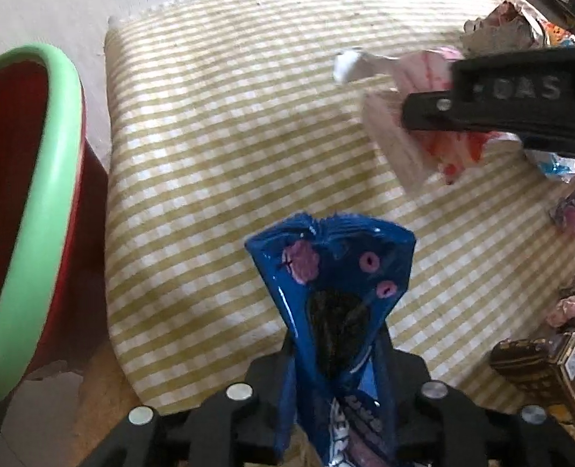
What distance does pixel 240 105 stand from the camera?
0.179 metres

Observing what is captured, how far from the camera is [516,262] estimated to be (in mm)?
164

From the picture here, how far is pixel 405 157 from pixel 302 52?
0.356 feet

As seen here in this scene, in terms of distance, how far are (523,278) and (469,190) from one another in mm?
65

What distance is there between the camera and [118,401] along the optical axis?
130 mm

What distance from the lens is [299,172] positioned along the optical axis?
168 mm

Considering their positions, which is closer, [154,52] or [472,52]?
[154,52]

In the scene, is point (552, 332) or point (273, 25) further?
point (273, 25)

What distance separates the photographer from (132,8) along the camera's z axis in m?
0.205

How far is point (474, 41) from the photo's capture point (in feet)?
0.688

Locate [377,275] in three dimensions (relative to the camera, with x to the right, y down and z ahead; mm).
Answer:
(29, 13, 102)

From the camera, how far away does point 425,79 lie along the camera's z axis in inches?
5.55

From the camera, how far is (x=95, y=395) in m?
0.136

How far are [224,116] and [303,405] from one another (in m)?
0.148

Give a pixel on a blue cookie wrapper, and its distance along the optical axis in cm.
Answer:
[337,338], 10.6 cm

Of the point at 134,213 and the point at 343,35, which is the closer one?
the point at 134,213

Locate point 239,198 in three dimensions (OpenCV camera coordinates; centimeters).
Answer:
(-2.4, -1.7, 16.0)

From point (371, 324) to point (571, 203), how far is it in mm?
176

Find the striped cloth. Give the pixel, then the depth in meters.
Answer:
(235, 123), 0.174 meters
